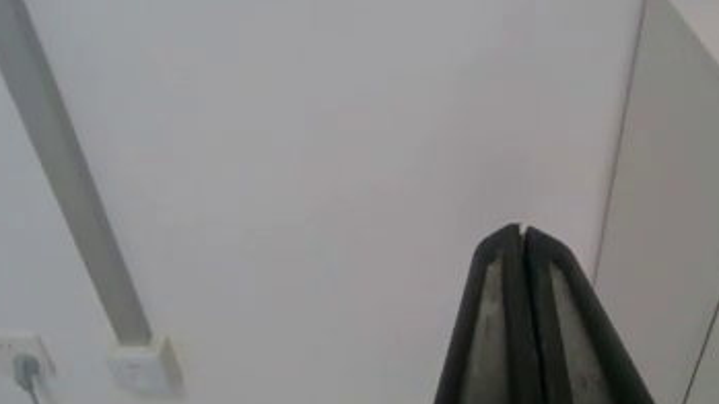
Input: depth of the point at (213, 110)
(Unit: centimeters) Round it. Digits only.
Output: 65
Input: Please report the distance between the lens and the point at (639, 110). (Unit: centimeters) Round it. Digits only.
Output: 54
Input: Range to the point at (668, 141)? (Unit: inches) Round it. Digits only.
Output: 18
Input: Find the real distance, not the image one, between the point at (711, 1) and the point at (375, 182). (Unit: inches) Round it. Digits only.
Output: 13
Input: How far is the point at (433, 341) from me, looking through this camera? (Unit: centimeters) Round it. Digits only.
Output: 77
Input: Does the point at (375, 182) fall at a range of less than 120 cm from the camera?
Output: yes
